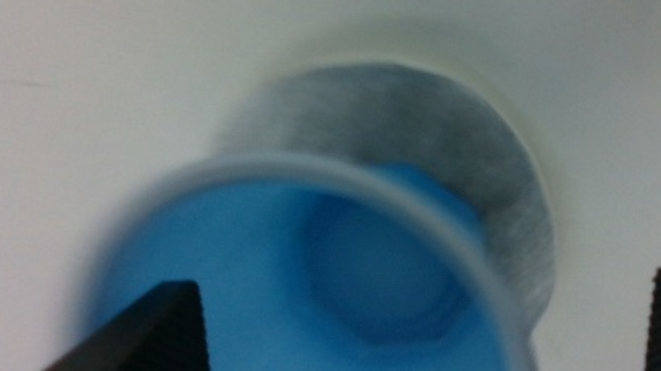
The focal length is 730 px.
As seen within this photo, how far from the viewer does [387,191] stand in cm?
16.7

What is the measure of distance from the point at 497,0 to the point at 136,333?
10.4 centimetres

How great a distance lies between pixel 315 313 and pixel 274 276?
1.3 centimetres

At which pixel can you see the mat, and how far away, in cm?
(505, 184), 16.2 cm

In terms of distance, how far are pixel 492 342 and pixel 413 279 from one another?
0.024m

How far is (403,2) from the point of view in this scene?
16.3 cm

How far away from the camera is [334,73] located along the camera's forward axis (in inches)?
6.63

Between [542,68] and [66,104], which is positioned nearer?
[542,68]

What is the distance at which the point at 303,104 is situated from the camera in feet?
0.561

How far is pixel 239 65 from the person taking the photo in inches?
6.85

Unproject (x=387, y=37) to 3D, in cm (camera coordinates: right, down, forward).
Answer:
(1.3, -3.4, 16.5)

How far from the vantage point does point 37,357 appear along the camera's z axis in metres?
0.195

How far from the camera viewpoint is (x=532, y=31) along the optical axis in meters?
0.158

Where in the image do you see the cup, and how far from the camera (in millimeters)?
(352, 271), 173 millimeters

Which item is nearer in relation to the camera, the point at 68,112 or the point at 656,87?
the point at 656,87

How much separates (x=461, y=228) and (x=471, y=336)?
2.6 centimetres

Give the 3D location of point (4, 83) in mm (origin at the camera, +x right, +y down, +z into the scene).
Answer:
(-80, -25, 187)

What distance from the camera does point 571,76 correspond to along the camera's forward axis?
15.7 cm
